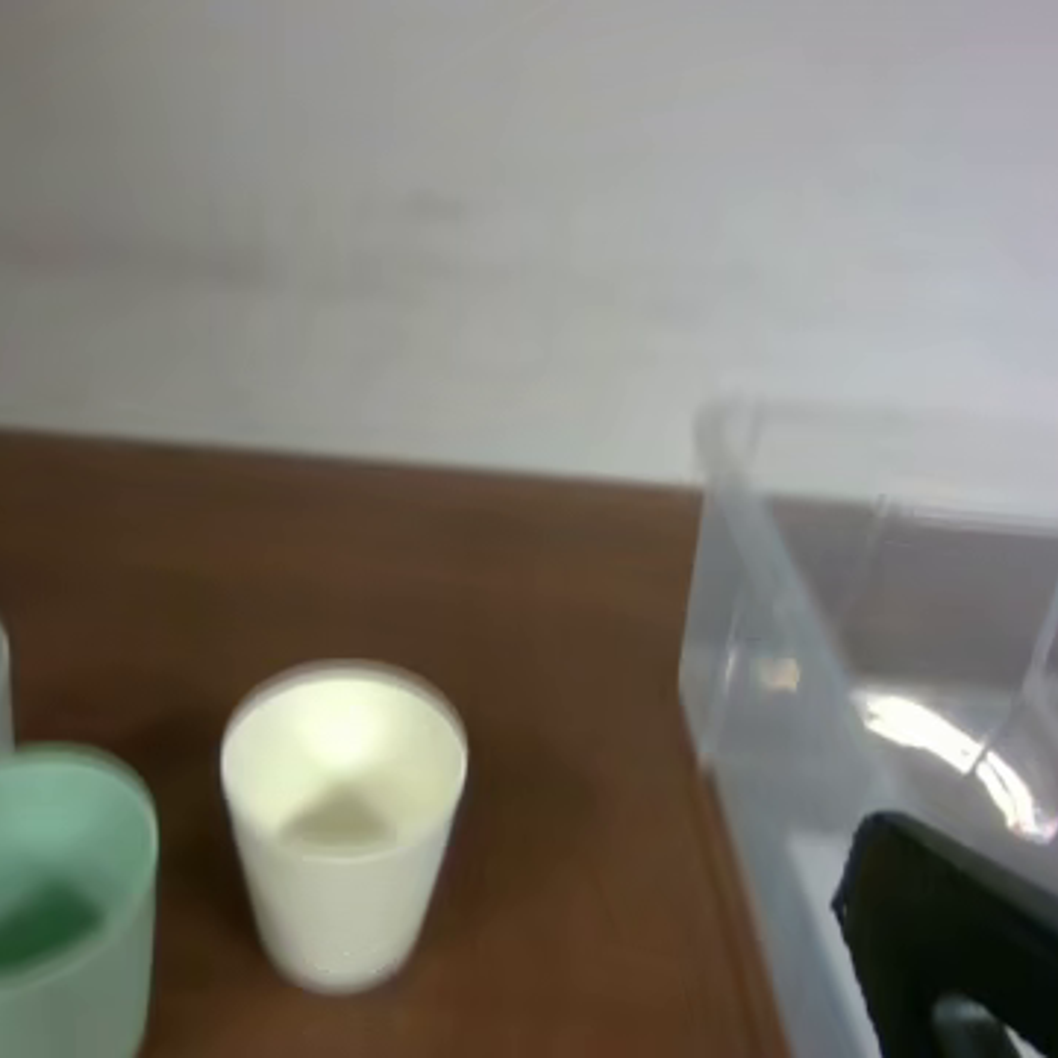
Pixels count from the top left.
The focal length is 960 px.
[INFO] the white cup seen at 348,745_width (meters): 0.064
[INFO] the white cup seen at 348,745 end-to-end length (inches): 4.3
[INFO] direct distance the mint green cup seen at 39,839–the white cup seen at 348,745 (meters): 0.105
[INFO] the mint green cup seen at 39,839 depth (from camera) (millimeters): 298
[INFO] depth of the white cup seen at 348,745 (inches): 13.4
